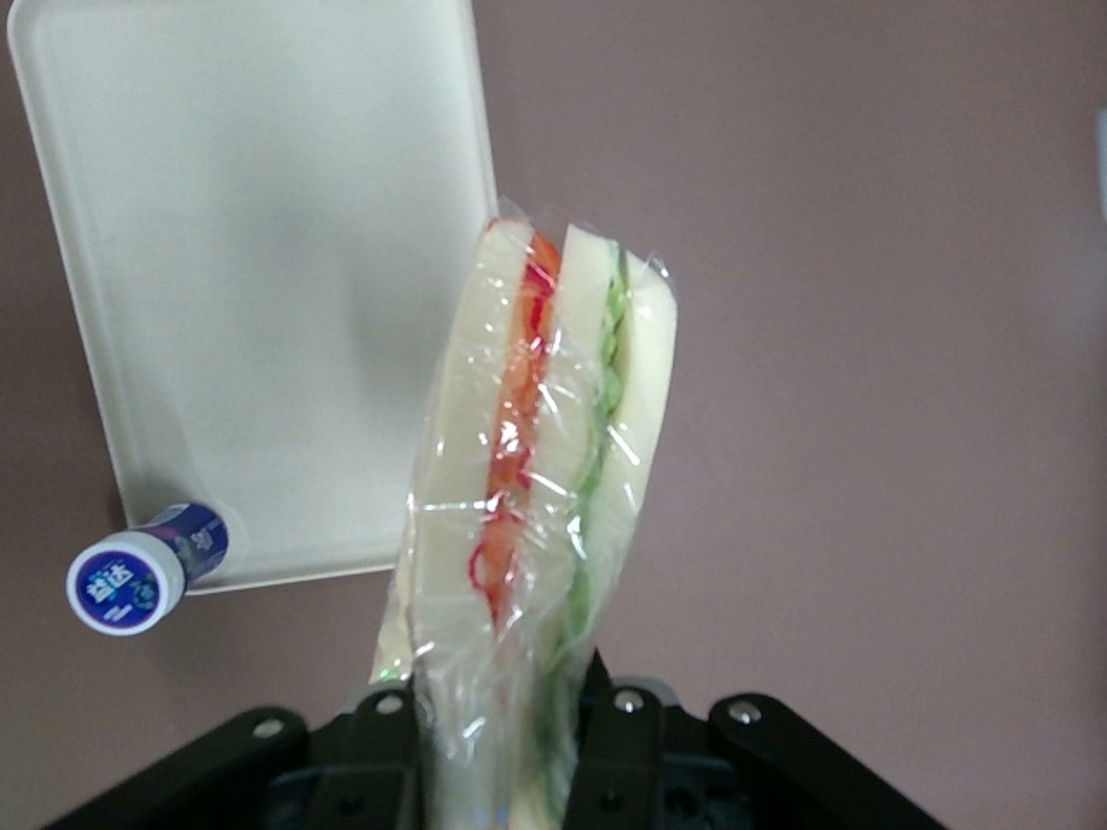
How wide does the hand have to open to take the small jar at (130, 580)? roughly 5.0 cm
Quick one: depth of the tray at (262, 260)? roughly 41.7 cm
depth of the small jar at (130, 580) roughly 36.1 cm
